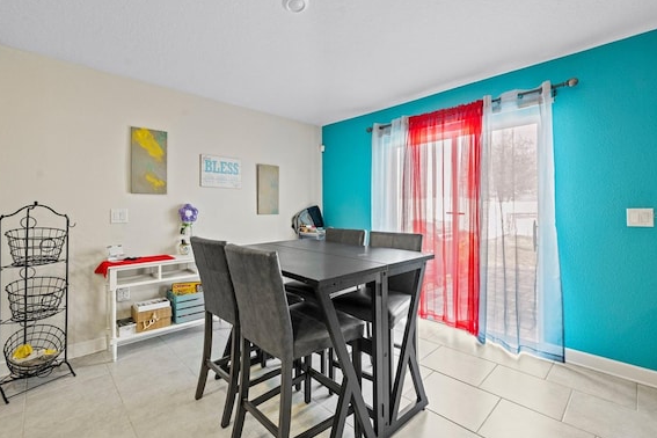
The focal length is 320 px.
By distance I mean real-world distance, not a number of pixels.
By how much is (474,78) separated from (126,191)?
333 cm

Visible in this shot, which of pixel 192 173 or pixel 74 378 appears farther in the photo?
pixel 192 173

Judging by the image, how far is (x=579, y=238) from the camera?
2.50m

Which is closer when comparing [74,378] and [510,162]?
[74,378]

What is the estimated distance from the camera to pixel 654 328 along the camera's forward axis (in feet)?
7.33

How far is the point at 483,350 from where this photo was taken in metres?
2.75

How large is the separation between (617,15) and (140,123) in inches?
144

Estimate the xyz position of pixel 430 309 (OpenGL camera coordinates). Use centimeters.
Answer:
(105, -94, -332)

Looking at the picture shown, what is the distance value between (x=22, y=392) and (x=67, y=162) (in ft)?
5.45

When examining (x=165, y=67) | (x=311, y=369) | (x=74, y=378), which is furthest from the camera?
(x=165, y=67)

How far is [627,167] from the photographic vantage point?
2.29m

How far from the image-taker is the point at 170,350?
2647 millimetres

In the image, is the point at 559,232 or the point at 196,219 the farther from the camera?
the point at 196,219

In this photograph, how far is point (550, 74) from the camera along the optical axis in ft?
8.48

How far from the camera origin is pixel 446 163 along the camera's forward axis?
3151mm

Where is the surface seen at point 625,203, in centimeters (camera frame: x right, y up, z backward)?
(209, 11, -231)

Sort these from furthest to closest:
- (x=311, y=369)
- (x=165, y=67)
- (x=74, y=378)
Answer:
1. (x=165, y=67)
2. (x=74, y=378)
3. (x=311, y=369)

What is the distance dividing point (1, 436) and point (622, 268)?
397 centimetres

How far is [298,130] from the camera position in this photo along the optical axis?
167 inches

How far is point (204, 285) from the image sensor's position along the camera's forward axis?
1947 mm

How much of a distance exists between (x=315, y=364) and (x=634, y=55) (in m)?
3.19

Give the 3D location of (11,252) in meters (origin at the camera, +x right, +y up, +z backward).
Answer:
(-2.34, -0.24, -2.23)

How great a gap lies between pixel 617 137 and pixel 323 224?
3.12 meters
